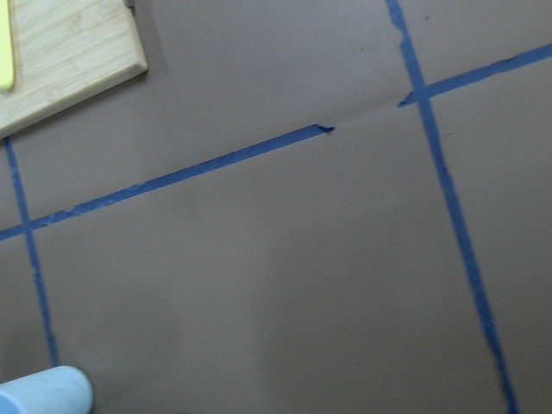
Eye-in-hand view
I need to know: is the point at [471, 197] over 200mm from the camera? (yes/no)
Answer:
yes
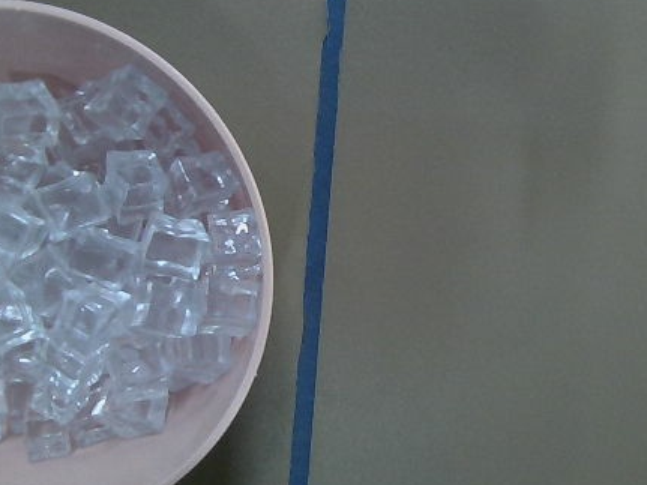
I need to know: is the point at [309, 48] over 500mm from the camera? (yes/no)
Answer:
no
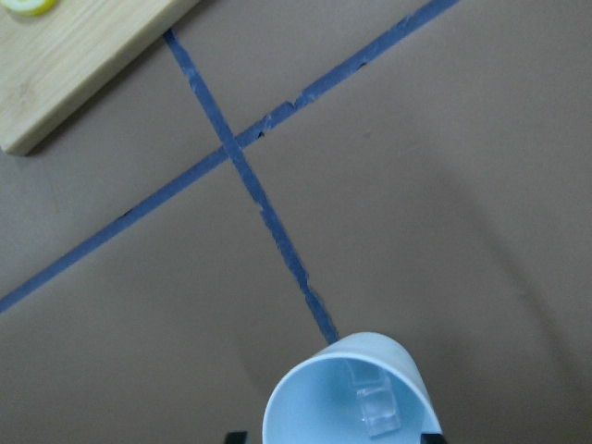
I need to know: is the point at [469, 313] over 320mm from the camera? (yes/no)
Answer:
no
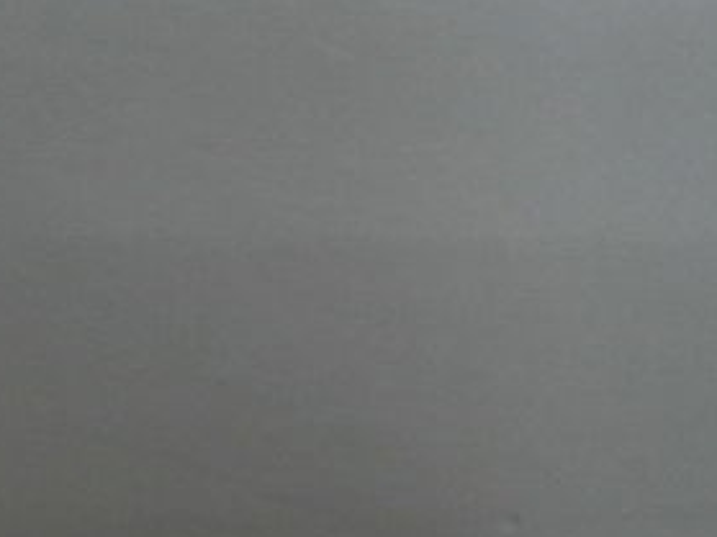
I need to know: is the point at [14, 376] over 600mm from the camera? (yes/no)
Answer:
no
